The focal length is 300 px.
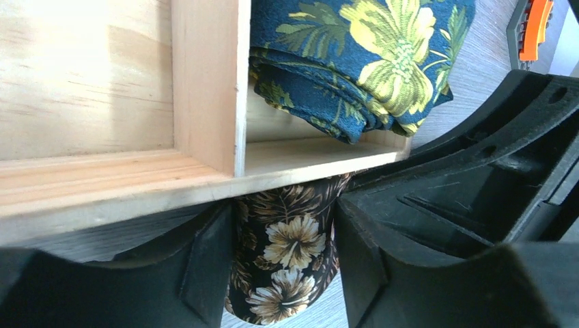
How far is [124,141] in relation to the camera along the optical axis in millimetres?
107

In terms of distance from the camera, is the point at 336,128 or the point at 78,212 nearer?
the point at 78,212

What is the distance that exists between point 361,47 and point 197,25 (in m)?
0.05

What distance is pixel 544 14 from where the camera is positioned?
368mm

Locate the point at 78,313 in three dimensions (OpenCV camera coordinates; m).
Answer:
(-0.031, 0.022, 0.043)

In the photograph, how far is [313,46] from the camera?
0.268 feet

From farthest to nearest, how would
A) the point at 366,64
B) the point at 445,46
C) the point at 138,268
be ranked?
1. the point at 445,46
2. the point at 366,64
3. the point at 138,268

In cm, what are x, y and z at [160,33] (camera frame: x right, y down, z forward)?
(-4.6, -4.8, 10.6)

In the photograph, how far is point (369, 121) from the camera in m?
0.12

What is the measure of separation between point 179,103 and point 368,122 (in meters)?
0.08

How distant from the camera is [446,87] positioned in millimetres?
144

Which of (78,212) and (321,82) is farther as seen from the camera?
(321,82)

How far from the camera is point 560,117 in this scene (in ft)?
0.37

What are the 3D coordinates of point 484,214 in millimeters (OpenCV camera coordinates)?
(98, 25, 147)

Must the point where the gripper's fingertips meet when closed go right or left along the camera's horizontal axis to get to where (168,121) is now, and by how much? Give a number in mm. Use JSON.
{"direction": "left", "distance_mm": 45}

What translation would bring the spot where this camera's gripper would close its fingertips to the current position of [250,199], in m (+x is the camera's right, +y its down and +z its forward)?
(-0.013, -0.004, -0.027)

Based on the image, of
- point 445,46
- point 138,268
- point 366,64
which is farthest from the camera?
point 445,46

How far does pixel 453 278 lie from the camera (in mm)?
46

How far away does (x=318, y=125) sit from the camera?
0.12 metres

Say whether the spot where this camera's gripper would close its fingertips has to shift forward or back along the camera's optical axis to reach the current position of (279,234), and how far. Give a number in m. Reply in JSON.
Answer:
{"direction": "back", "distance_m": 0.025}

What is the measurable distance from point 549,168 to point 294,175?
10.8 cm

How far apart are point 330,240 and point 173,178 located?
84mm

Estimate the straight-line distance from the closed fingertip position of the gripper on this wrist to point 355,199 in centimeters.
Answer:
4.1

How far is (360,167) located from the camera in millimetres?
131

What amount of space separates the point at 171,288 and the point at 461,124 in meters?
0.17

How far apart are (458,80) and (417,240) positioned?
0.735 feet
